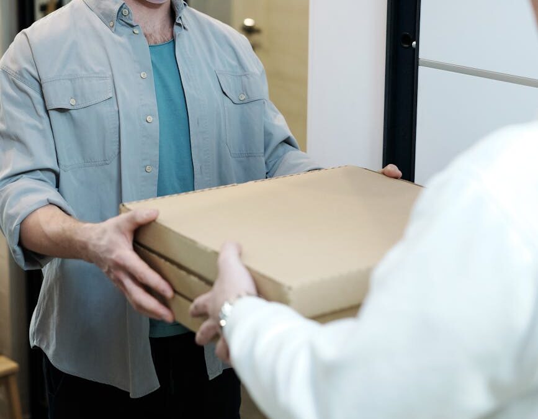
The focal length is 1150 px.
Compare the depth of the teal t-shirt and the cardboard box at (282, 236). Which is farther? Checking the teal t-shirt against the cardboard box at (282, 236), the farther from the camera turns out to be the teal t-shirt.
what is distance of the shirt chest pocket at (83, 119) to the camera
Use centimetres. The depth of the shirt chest pocket at (83, 119) is 180 cm.
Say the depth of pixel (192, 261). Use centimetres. Pixel (192, 261) lies at roughly 140 cm from the camera.
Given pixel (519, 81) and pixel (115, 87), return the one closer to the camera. Of pixel (519, 81) and pixel (115, 87), the shallower in depth is pixel (115, 87).
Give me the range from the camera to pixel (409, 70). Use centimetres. The estimated depth of pixel (409, 70) from the camera is 252 cm.
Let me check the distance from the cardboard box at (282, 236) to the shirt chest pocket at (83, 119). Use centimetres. The Euclidean distance from the cardboard box at (282, 236) to the shirt chest pocket at (83, 119) measures 52 cm.
